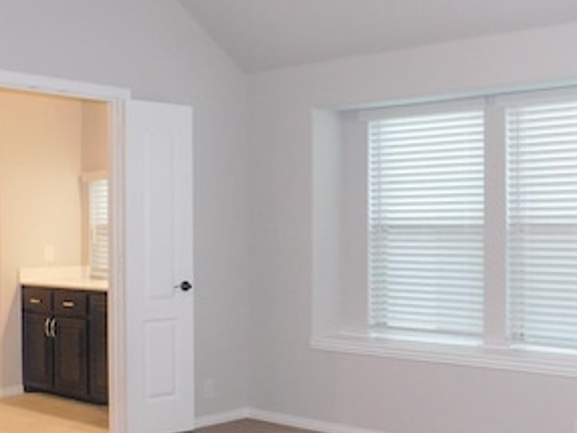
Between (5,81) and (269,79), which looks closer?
(5,81)

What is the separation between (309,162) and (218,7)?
3.77 ft

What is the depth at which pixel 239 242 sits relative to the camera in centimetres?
592

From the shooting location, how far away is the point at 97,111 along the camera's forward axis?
7.19 meters

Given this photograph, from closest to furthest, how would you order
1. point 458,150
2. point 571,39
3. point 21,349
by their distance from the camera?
point 571,39 < point 458,150 < point 21,349

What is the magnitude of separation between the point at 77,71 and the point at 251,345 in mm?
2180

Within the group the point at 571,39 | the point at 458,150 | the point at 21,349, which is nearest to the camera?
the point at 571,39

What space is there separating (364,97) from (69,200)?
3038 mm

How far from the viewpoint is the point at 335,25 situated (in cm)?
510

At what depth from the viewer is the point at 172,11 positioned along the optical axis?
5604mm

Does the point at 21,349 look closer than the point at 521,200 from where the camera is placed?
No

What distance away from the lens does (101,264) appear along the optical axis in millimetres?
7147

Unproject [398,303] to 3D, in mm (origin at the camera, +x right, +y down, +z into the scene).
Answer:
(735, 577, 5465)

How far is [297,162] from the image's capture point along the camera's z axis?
5.67m

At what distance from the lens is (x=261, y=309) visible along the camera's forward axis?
5.88 meters

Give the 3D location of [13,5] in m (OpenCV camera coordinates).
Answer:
(-1.52, -1.18, 4.90)

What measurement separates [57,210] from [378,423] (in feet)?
11.1

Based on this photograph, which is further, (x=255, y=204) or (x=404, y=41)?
(x=255, y=204)

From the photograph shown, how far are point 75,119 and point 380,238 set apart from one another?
3.10 metres

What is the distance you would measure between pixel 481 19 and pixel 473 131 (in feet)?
2.50

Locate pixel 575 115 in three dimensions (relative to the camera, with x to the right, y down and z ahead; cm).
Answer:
(161, -57, 453)

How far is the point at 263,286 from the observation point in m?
5.87

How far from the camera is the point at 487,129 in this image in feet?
16.0
